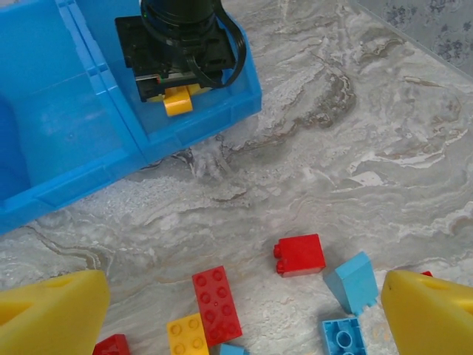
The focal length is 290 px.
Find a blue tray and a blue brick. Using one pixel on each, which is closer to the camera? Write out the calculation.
Blue tray: at (77, 129), depth ~ 39.0 cm
Blue brick: at (342, 336), depth ~ 24.7 cm
Depths: 24.7 < 39.0
Closer: blue brick
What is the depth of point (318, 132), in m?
0.374
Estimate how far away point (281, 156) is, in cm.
35.9
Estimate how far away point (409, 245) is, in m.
0.299
